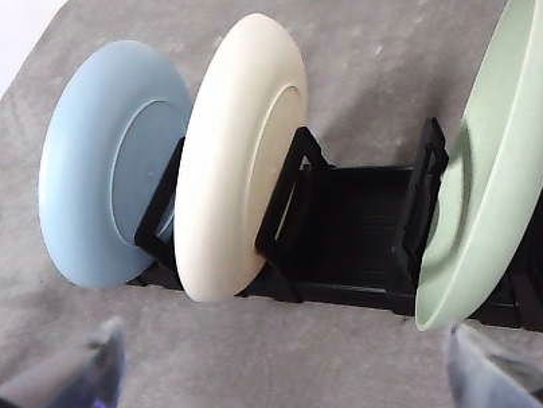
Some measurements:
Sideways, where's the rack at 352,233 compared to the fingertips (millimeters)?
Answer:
Right: 51 mm
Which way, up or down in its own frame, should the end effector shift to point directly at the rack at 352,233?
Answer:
Down
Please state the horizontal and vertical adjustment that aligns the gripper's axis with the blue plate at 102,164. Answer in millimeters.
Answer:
Left: 128 mm, then down: 43 mm
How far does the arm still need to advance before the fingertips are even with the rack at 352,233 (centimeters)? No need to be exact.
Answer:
32 cm
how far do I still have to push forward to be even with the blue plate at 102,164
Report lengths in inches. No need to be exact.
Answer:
12 in
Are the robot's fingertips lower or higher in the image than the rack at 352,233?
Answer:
Lower
